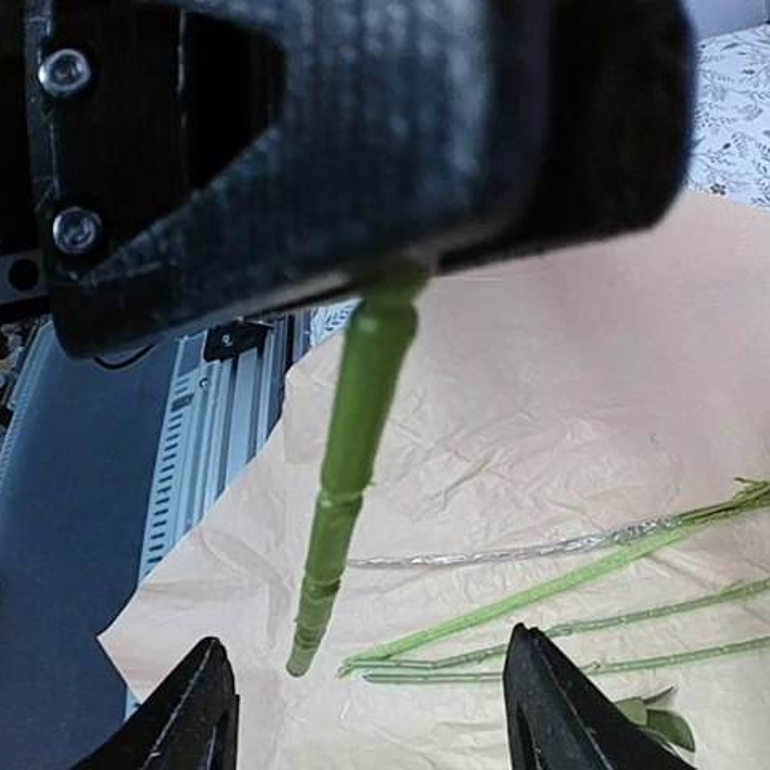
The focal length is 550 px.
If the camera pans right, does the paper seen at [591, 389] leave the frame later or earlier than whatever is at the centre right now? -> later
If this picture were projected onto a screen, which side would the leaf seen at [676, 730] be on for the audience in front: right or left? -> right
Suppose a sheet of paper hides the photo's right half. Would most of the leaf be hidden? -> yes
